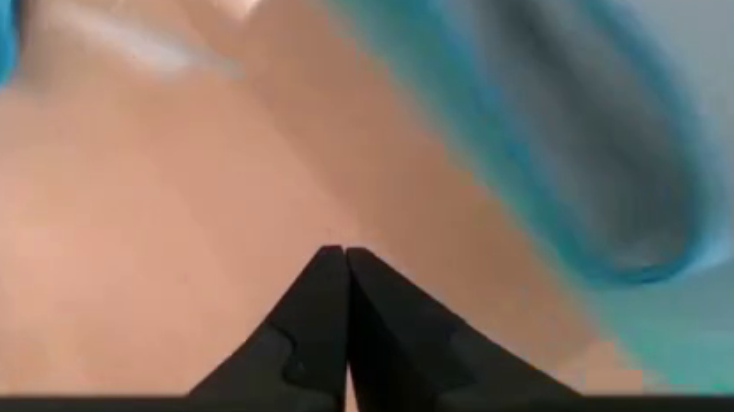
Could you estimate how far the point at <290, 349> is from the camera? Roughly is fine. Estimated at 7cm.
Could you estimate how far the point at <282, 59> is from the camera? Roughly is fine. Estimated at 19cm.
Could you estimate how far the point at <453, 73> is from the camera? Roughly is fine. Estimated at 17cm.
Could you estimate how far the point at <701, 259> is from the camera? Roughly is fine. Estimated at 16cm.
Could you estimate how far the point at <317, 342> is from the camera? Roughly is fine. Estimated at 7cm.
